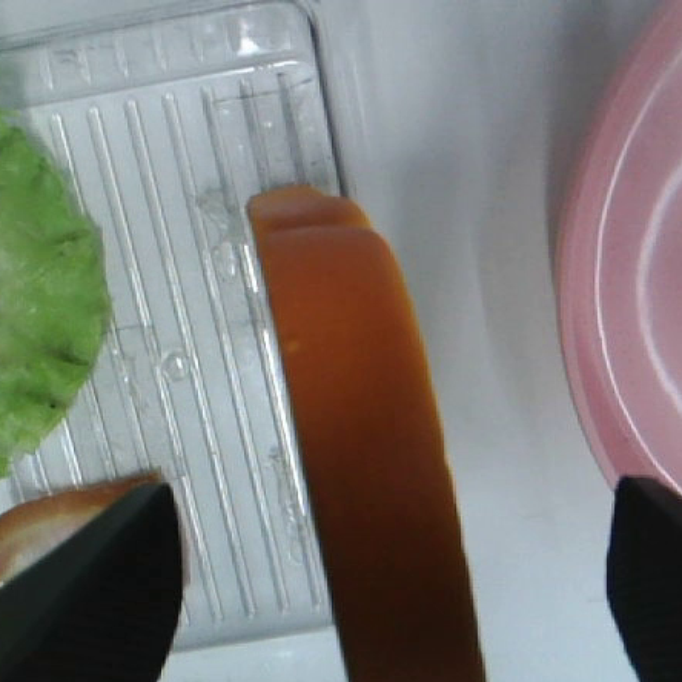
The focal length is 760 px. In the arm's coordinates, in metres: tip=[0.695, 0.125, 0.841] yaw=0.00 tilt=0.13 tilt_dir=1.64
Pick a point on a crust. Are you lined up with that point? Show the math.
Crust: at (381, 507)
Where the gripper would land: (391, 534)
Gap right in the image ≈ -0.002 m
Gap up in the image ≈ 0.017 m
Image right, in the arm's axes = (cos(yaw), sin(yaw)) = (cos(0.00), sin(0.00)) = (1.000, 0.000)
Image up, in the arm's axes = (-sin(yaw), cos(yaw)) = (0.000, 1.000)
Move = gap right × image right + gap up × image up = -0.002 × (1.000, 0.000) + 0.017 × (0.000, 1.000) = (-0.002, 0.017) m
Goal = tip + move = (0.695, 0.125) + (-0.002, 0.017) = (0.693, 0.142) m
Length of the move = √((-0.002)² + 0.017²) = 0.017 m
Lined up (within 0.02 m)? 0.017 < 0.02, so yes
